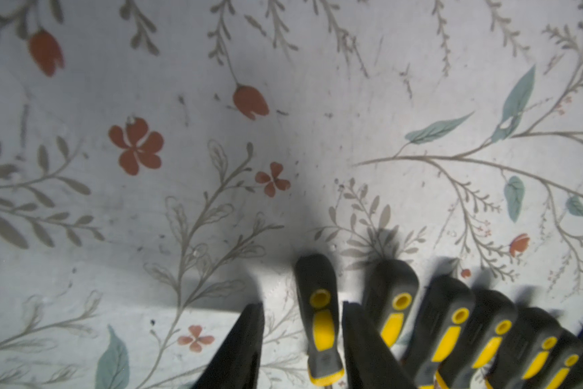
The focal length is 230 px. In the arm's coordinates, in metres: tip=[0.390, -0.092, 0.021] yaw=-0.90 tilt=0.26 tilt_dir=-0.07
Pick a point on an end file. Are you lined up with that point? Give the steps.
End file: pixel (321, 320)
Where the gripper would land: (299, 314)
Error right in the image ~ 0.006 m
Error up in the image ~ 0.006 m (measured parallel to the ground, though from here the point appears below the landing spot)
Image right, in the arm's axes = (cos(yaw), sin(yaw)) = (cos(-0.90), sin(-0.90)) = (0.622, -0.783)
Image up, in the arm's axes = (-sin(yaw), cos(yaw)) = (0.783, 0.622)
Move = error right * image right + error up * image up = 0.006 * (0.622, -0.783) + 0.006 * (0.783, 0.622) = (0.008, -0.001) m
Goal = tip + move = (0.390, -0.092) + (0.008, -0.001) = (0.398, -0.093) m
Length of the move = sqrt(0.008**2 + (-0.001)**2) = 0.008 m
Lined up (within 0.02 m)? 0.008 < 0.02, so yes
